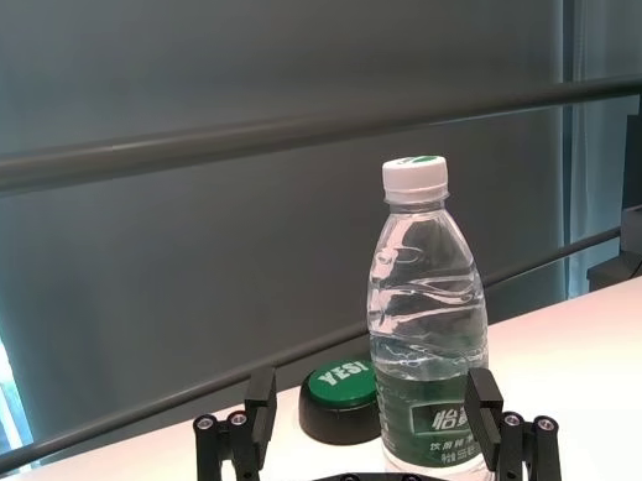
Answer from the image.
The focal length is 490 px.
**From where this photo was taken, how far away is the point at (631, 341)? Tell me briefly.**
454 mm.

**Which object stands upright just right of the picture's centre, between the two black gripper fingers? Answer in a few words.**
A clear plastic water bottle

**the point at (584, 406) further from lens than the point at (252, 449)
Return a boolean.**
true

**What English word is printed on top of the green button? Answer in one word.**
YES!

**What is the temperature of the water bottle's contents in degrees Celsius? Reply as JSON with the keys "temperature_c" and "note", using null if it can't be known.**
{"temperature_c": null, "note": "The temperature can't be told from a photo."}

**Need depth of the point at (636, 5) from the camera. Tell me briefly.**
1273 mm or so.

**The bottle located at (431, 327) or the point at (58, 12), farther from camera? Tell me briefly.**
Probably the point at (58, 12).

